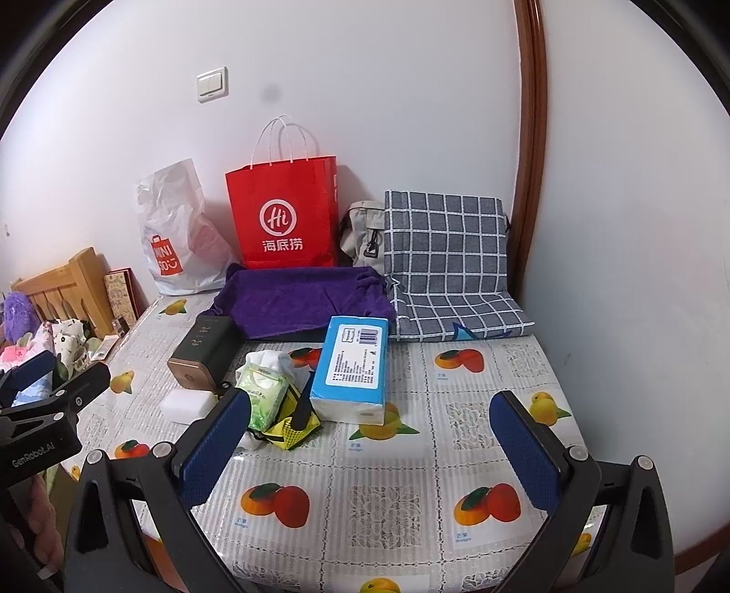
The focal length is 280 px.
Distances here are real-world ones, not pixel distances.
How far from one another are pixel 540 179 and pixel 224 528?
2.993 ft

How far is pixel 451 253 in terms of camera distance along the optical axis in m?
0.56

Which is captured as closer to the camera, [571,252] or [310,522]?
[310,522]

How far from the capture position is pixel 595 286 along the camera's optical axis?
1.399ft

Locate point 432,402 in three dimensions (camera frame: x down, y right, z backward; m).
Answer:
(0.130, 0.085, -0.375)

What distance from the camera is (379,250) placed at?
0.60 meters

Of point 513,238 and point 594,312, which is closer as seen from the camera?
point 594,312

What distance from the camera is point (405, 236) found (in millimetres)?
532

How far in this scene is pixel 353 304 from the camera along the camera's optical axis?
558mm

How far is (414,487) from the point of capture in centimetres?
27.4

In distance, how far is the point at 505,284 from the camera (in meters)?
0.57

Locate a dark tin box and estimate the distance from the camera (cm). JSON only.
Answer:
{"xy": [203, 356], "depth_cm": 36.0}

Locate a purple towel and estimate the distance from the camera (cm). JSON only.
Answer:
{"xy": [306, 304], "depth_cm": 56.7}

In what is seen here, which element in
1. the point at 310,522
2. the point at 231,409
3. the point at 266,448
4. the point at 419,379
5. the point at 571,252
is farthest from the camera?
the point at 571,252

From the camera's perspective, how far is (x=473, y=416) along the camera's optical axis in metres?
0.35

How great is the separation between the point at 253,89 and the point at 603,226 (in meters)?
0.83

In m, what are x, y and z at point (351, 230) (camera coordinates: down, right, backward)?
(-0.188, -0.046, -0.638)

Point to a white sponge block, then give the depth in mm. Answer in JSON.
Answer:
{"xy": [190, 403], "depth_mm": 318}

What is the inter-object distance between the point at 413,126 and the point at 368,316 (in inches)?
18.47

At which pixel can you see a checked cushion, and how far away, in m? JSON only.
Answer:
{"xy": [450, 260], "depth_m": 0.558}

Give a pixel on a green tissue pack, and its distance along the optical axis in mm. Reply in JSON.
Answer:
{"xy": [265, 397], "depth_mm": 307}

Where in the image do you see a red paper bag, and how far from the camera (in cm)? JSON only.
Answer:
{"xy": [285, 215], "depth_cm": 56.1}

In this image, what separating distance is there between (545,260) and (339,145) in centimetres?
58.5
